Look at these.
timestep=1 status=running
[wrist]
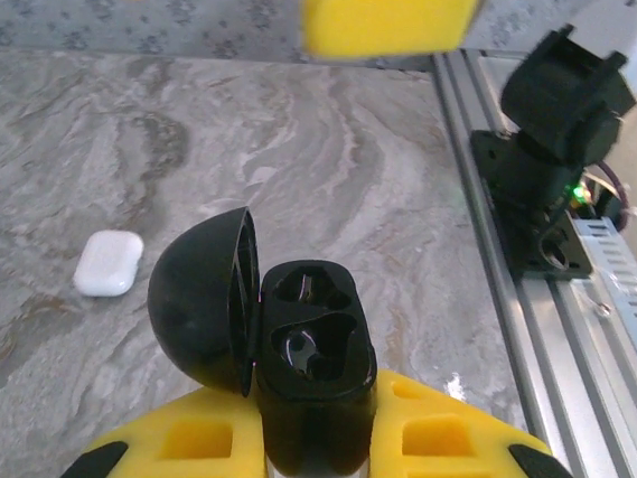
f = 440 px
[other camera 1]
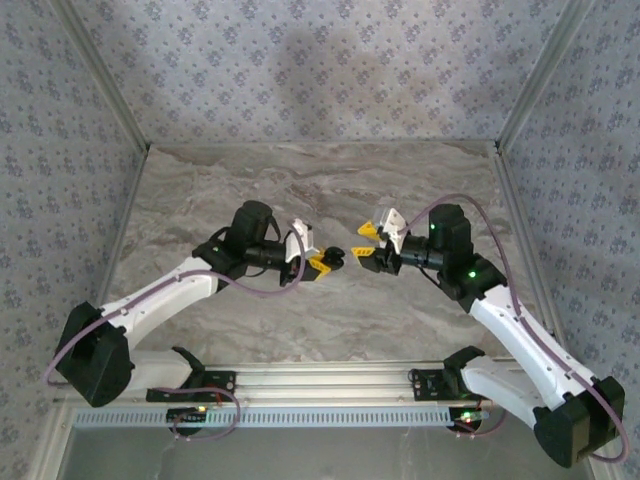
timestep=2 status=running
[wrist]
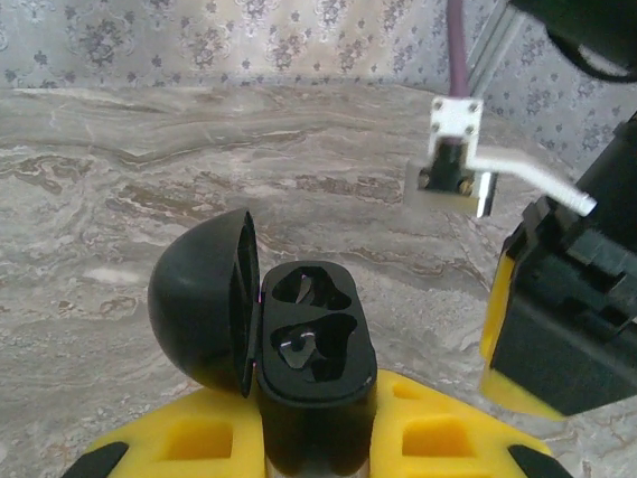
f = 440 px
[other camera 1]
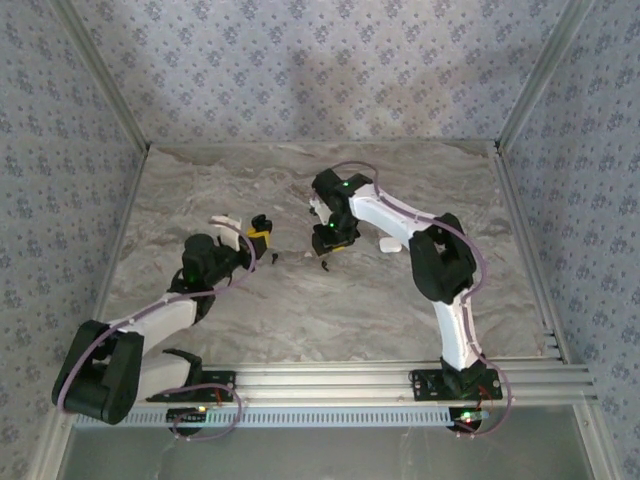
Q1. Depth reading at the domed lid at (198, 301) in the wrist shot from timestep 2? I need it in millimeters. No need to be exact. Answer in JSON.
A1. {"answer_mm": 65}

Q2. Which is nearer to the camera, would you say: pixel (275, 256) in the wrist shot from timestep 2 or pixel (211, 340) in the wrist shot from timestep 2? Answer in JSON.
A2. {"answer": "pixel (211, 340) in the wrist shot from timestep 2"}

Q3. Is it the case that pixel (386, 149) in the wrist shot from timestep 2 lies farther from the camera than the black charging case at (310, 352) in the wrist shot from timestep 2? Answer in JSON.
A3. {"answer": true}

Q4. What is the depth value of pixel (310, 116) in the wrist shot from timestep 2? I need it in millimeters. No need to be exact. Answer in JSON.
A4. {"answer_mm": 535}

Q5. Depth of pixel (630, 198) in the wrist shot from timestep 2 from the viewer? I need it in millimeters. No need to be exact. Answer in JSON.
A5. {"answer_mm": 172}

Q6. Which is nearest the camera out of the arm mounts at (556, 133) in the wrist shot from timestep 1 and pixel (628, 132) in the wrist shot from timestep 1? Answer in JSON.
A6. {"answer": "arm mounts at (556, 133) in the wrist shot from timestep 1"}

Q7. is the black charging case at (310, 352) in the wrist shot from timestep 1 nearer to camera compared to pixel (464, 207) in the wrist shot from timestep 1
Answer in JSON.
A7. {"answer": true}

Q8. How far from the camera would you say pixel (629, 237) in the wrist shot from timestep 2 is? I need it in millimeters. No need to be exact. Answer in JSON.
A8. {"answer_mm": 172}

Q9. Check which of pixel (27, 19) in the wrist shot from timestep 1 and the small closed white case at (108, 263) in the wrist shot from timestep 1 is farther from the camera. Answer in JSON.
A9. {"answer": "pixel (27, 19) in the wrist shot from timestep 1"}

